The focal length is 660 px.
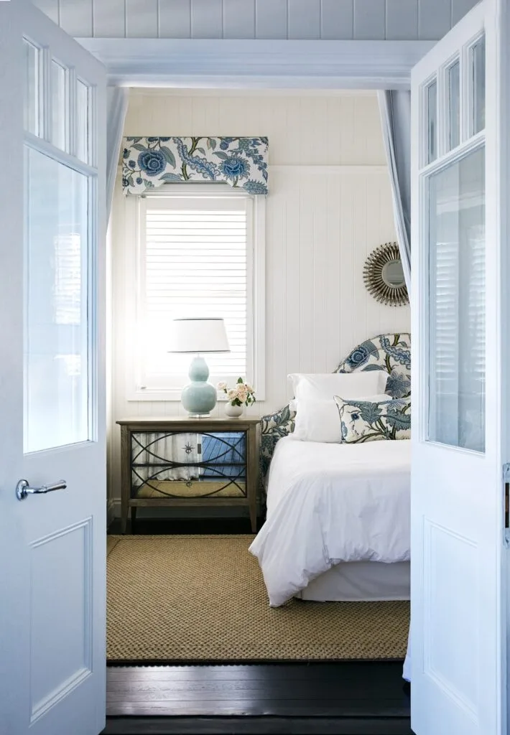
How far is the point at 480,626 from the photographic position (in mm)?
1822

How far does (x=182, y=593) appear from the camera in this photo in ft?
11.5

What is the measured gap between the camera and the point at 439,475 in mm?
2105

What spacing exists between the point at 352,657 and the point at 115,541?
7.60ft

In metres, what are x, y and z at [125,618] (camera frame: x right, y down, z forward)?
(-0.62, 1.21, 3.17)

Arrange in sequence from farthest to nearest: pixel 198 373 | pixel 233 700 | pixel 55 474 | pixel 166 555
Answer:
pixel 198 373
pixel 166 555
pixel 233 700
pixel 55 474

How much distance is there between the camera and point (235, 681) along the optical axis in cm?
256

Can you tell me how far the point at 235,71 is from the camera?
243 centimetres

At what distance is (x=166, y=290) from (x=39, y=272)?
336cm

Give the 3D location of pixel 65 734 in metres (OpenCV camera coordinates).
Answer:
(-0.58, 1.12, 2.02)

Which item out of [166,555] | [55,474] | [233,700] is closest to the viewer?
[55,474]

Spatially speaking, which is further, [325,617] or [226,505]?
[226,505]

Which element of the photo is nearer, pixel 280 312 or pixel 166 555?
pixel 166 555

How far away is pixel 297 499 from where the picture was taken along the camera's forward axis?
3348 millimetres

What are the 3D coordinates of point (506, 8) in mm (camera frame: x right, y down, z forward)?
(666, -950, 1749)

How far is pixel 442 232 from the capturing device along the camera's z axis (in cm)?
218

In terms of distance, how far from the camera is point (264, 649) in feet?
9.24

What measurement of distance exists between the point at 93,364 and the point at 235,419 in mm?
2707

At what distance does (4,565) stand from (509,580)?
1345 mm

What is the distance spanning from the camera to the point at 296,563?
3.20 metres

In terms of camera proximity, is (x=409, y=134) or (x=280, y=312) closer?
(x=409, y=134)

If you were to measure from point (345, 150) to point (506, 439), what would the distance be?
411 centimetres

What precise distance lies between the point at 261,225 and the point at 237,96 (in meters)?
1.03
